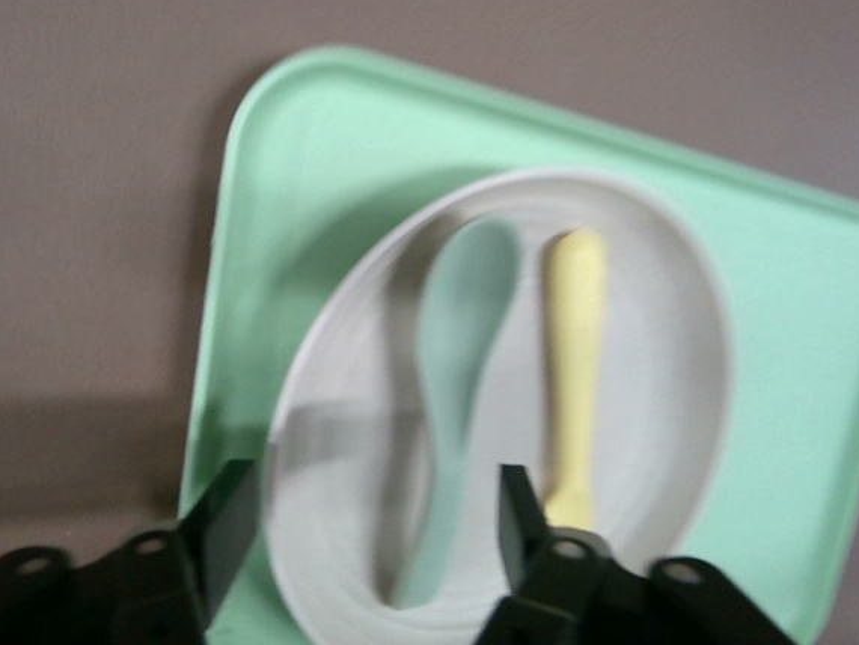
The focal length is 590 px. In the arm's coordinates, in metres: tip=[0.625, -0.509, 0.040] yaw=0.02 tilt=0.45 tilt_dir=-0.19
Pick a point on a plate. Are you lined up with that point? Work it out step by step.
Plate: at (345, 478)
Where the gripper would land: (344, 467)
Gap right in the picture ≈ 0.001 m
Gap up in the picture ≈ -0.004 m
Picture right, in the arm's axes = (cos(yaw), sin(yaw)) = (cos(0.02), sin(0.02)) = (1.000, 0.020)
Picture up, in the arm's axes = (-sin(yaw), cos(yaw)) = (-0.020, 1.000)
Move = gap right × picture right + gap up × picture up = 0.001 × (1.000, 0.020) + (-0.004) × (-0.020, 1.000) = (0.001, -0.004) m
Goal = tip + move = (0.625, -0.509) + (0.001, -0.004) = (0.626, -0.513) m
Distance to move = √(0.001² + (-0.004)²) = 0.004 m
Lined up (within 0.02 m)? 0.004 < 0.02, so yes
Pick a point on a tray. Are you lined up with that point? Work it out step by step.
Tray: at (350, 139)
Where the gripper would land: (344, 467)
Gap right in the picture ≈ 0.008 m
Gap up in the picture ≈ 0.104 m
Picture right, in the arm's axes = (cos(yaw), sin(yaw)) = (cos(0.02), sin(0.02)) = (1.000, 0.020)
Picture up, in the arm's axes = (-sin(yaw), cos(yaw)) = (-0.020, 1.000)
Move = gap right × picture right + gap up × picture up = 0.008 × (1.000, 0.020) + 0.104 × (-0.020, 1.000) = (0.006, 0.104) m
Goal = tip + move = (0.625, -0.509) + (0.006, 0.104) = (0.631, -0.405) m
Distance to move = √(0.006² + 0.104²) = 0.104 m
Lined up (within 0.02 m)? 0.104 ≥ 0.02, so no
